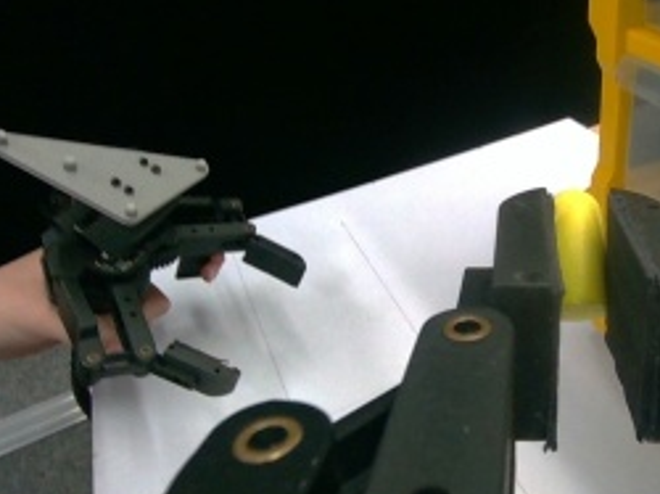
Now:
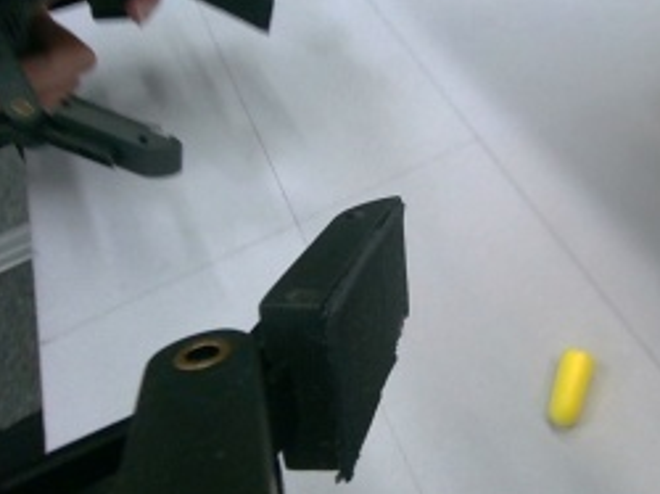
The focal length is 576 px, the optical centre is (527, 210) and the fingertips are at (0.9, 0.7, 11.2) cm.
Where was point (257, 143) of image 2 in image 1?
[276, 366]
